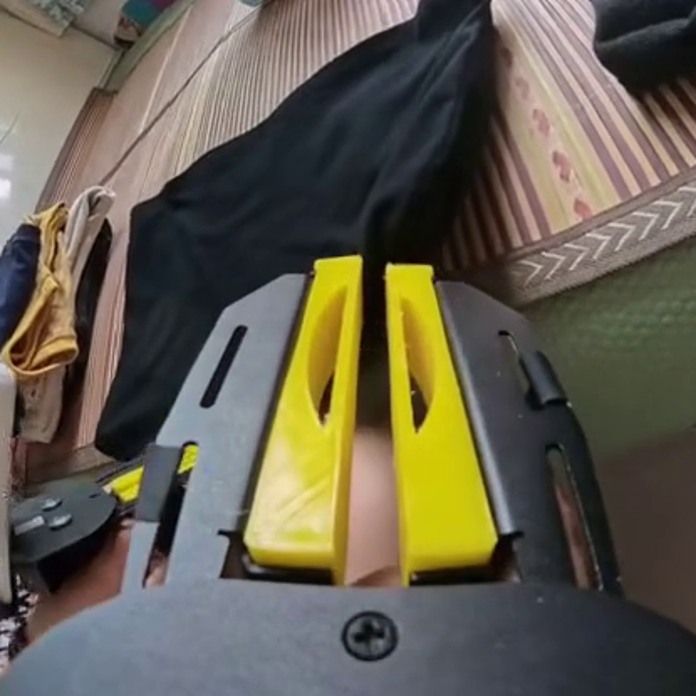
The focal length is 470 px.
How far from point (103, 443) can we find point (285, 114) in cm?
43.2

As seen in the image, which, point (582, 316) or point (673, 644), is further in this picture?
point (582, 316)

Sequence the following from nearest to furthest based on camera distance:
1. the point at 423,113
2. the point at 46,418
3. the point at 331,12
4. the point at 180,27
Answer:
the point at 423,113 < the point at 331,12 < the point at 46,418 < the point at 180,27

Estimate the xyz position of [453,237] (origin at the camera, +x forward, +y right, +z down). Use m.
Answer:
(0.295, 0.069, -0.072)

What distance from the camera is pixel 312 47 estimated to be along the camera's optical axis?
1.687 ft

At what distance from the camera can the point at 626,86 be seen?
0.718 feet

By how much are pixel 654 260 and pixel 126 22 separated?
7.435 ft

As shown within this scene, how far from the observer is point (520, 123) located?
0.279m

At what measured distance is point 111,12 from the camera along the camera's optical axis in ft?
5.132

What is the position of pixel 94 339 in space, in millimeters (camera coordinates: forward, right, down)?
(710, -412, -4)

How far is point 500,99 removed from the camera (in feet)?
0.973

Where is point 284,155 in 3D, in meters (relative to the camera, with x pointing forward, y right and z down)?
(0.452, -0.068, -0.195)

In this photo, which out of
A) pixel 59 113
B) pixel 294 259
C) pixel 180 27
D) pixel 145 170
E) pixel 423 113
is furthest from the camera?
pixel 59 113

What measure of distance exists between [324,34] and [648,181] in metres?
0.473

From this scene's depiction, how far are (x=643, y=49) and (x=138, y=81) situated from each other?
5.203 feet

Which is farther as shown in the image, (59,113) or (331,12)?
(59,113)

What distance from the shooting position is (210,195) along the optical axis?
528mm

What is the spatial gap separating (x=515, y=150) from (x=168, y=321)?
40.6 cm

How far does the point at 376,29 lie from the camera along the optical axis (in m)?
0.428

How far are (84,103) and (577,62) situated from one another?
6.246 ft

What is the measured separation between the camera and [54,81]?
145.5cm

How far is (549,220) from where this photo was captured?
251 millimetres

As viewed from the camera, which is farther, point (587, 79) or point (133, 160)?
point (133, 160)
